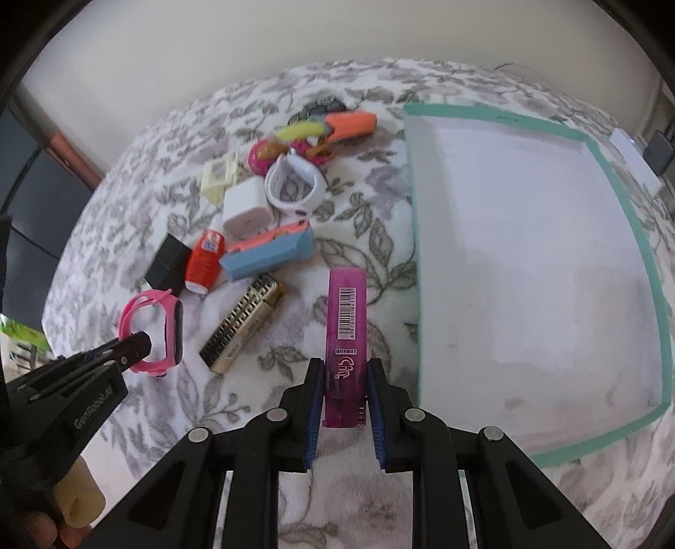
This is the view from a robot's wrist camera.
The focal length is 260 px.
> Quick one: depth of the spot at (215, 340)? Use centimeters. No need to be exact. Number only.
17
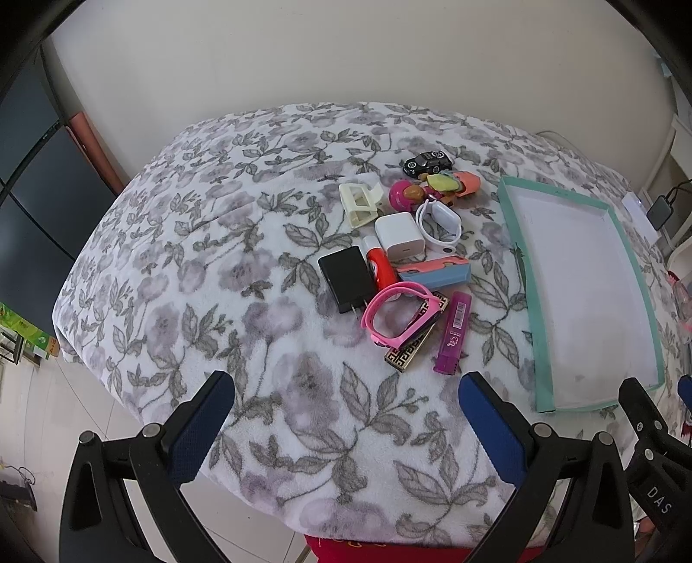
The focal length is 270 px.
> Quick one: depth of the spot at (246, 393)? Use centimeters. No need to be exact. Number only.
23
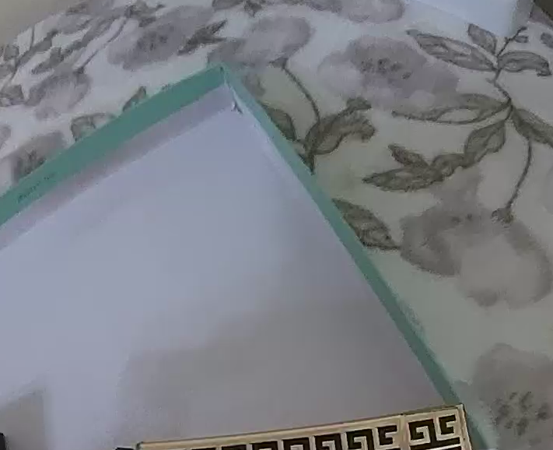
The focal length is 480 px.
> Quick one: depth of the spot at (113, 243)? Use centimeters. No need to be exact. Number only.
22
